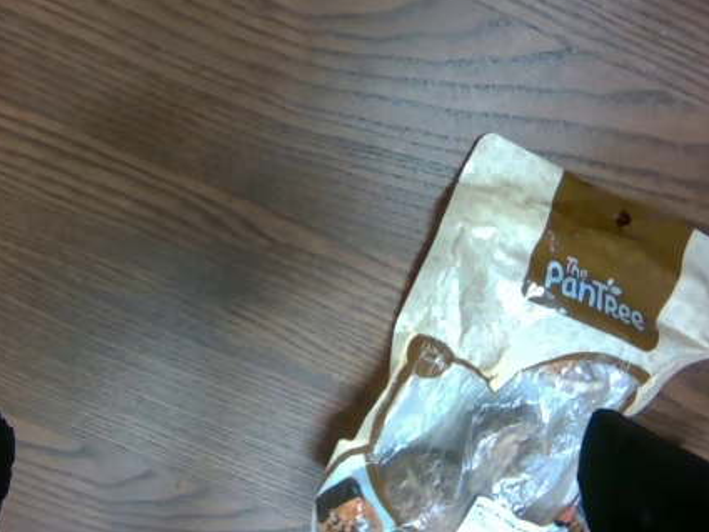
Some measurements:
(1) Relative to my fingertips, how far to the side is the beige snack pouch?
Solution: right 13 centimeters
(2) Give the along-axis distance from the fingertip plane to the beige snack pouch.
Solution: 14 centimeters
